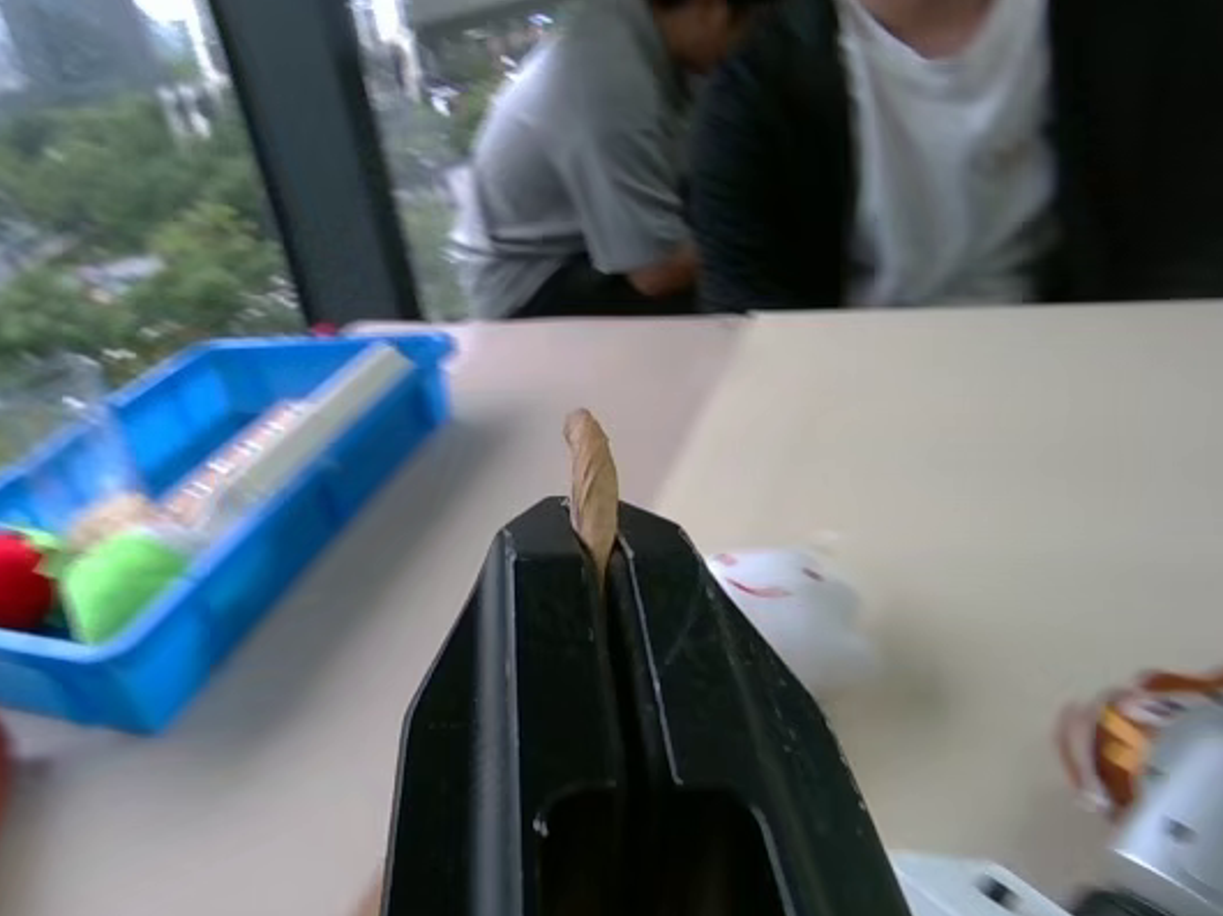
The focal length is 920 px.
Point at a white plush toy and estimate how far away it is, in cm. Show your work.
Position in the image: (790, 596)
Edges: (756, 552), (864, 679)
Size in pixels = sqrt((864 - 756)^2 + (679 - 552)^2) = 167 px
True size: about 6.1 cm
Depth = focal length * true size / size in pixels = 920 * 6.1 / 167 = 33.6 cm
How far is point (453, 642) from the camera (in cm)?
7.2
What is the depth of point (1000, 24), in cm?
76.0
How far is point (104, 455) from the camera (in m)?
0.507
